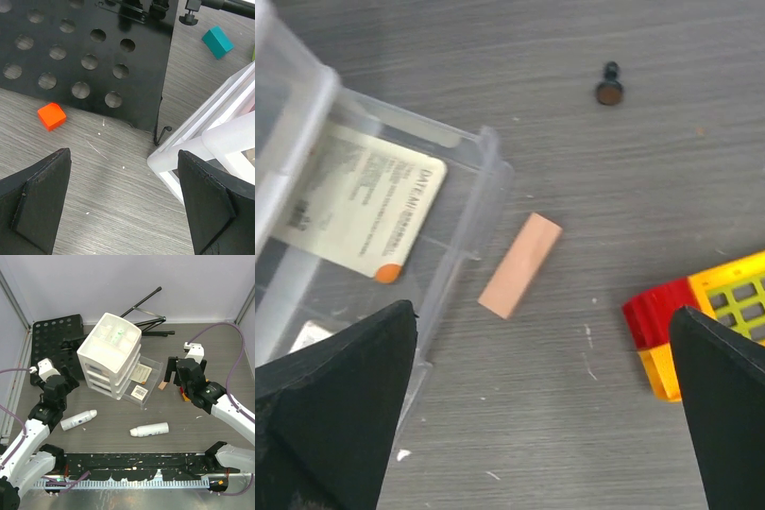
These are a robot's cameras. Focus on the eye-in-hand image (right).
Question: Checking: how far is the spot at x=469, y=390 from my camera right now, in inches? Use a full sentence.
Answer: Measured from the camera, the spot at x=469, y=390 is 12.7 inches away.

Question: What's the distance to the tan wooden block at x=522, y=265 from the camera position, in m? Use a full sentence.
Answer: The tan wooden block at x=522, y=265 sits 0.320 metres from the camera.

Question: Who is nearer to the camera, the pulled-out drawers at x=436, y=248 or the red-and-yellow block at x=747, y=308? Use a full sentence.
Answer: Looking at the pulled-out drawers at x=436, y=248 and the red-and-yellow block at x=747, y=308, what sits nearer the lens is the red-and-yellow block.

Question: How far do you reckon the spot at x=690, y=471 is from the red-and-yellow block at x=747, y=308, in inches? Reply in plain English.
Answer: Straight-line distance, the spot at x=690, y=471 to the red-and-yellow block at x=747, y=308: 4.5 inches.

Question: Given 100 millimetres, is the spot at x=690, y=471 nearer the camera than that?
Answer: No

